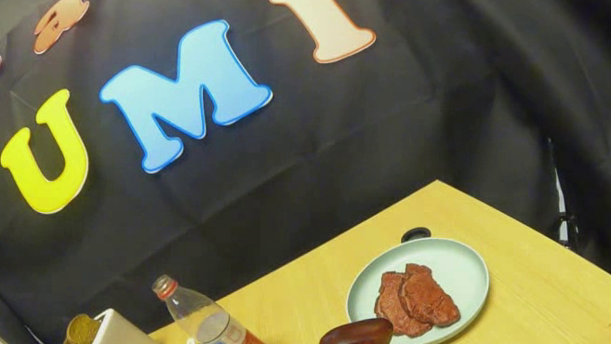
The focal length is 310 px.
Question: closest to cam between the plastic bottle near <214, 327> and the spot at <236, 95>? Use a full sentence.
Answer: For the plastic bottle near <214, 327> versus the spot at <236, 95>, closer to the camera is the plastic bottle near <214, 327>.

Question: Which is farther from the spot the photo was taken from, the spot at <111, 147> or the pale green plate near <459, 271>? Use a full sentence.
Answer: Between the spot at <111, 147> and the pale green plate near <459, 271>, the more distant from the lens is the spot at <111, 147>.

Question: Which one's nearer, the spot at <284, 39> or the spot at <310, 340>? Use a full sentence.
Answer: Between the spot at <284, 39> and the spot at <310, 340>, the one closer to the camera is the spot at <310, 340>.

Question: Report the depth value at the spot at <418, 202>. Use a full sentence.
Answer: The camera sees the spot at <418, 202> at a depth of 58.3 centimeters.

